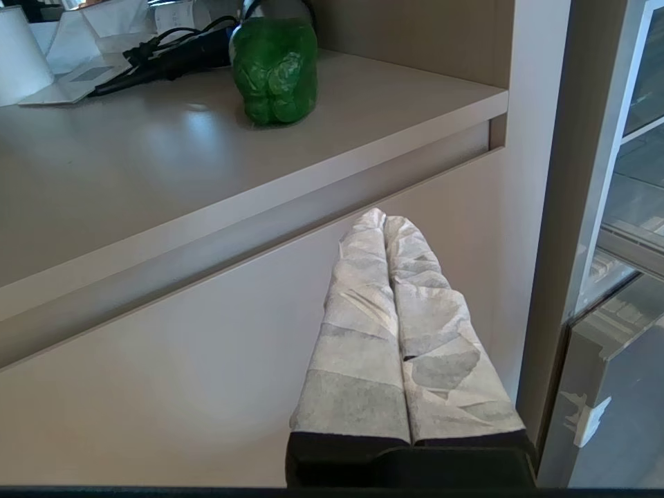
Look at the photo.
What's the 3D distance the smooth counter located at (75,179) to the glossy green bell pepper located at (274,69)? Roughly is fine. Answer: roughly 17 centimeters
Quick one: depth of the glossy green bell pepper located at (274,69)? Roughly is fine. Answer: roughly 34 centimeters
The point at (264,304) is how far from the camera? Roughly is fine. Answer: roughly 33 centimeters
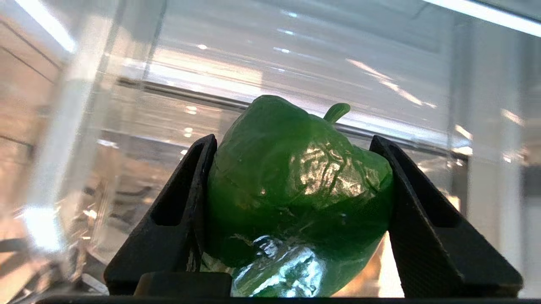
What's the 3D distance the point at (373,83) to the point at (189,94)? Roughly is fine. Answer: roughly 22 centimeters
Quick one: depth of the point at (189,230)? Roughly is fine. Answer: roughly 8 centimeters
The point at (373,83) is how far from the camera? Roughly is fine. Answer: roughly 34 centimeters
